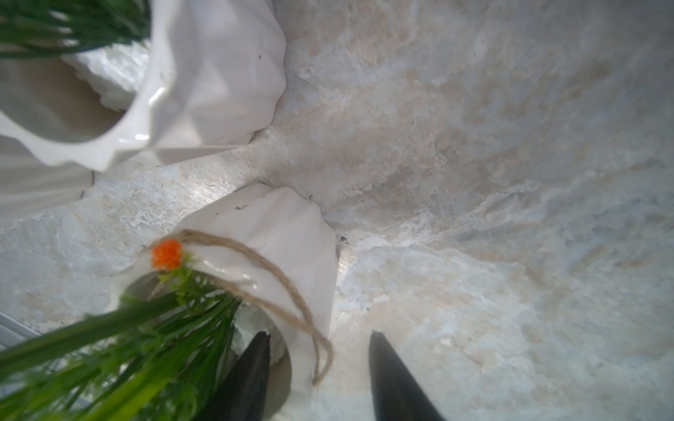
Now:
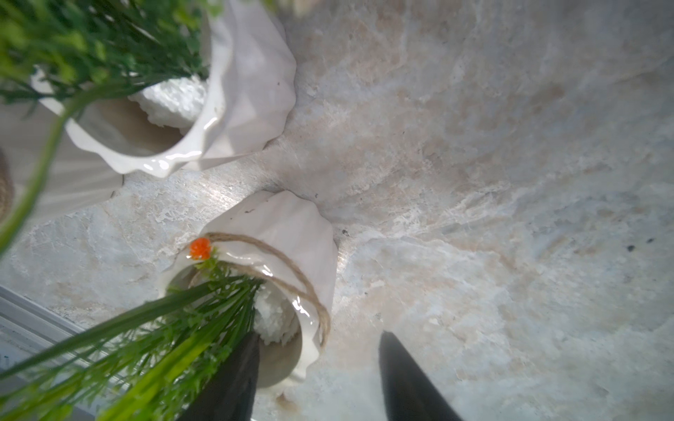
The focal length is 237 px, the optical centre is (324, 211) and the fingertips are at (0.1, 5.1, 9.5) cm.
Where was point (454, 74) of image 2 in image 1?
[474, 52]
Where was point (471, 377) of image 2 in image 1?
[488, 405]
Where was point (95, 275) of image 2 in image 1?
[67, 285]
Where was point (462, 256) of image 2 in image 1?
[480, 268]
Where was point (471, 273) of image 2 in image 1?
[491, 288]
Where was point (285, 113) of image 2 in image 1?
[273, 100]
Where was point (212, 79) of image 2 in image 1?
[155, 32]
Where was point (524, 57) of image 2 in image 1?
[562, 28]
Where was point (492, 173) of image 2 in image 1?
[518, 170]
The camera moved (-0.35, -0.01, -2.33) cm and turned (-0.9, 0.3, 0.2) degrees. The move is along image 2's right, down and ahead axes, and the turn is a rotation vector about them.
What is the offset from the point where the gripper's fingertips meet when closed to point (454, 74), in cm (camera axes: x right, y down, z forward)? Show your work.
Same point in image 1: (474, 52)
Lens distortion: small
Without the rotation = (474, 52) rotated by (0.9, -0.3, -0.2) degrees = (473, 47)
Shift in y = 47 - 74 = -27 px
Pixels from centre = 47 - 211 = -164 px
Depth = (focal length × move down - pixels from centre × move ahead) / shift = (237 × (-0.01) - (-164) × (-2.33)) / (-27) = (-2.37 - 382.12) / (-27) = -384.49 / (-27) = 14.2 cm
Right of the camera ≈ 7.8 cm
Down from the camera ≈ -7.6 cm
Offset = (right, down, depth) - fingertips = (7.8, -7.6, 14.2) - (0.1, 5.1, 9.5) = (7.7, -12.7, 4.7) cm
Between the fingers? no
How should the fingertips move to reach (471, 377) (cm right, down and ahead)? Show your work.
Same point in image 1: (488, 405)
Lens distortion: small
Without the rotation = (488, 405) rotated by (0.9, -0.3, -0.2) degrees = (485, 398)
Shift in y = 398 - 377 = 21 px
Pixels from centre = 398 - 211 = 187 px
Depth = (focal length × move down - pixels from centre × move ahead) / shift = (237 × (-0.01) - 187 × (-2.33)) / 21 = (-2.37 - (-435.71)) / 21 = 433.34 / 21 = 20.6 cm
Right of the camera ≈ 12.8 cm
Down from the camera ≈ 13.5 cm
Offset = (right, down, depth) - fingertips = (12.8, 13.5, 20.6) - (0.1, 5.1, 9.5) = (12.7, 8.4, 11.1) cm
Between the fingers? no
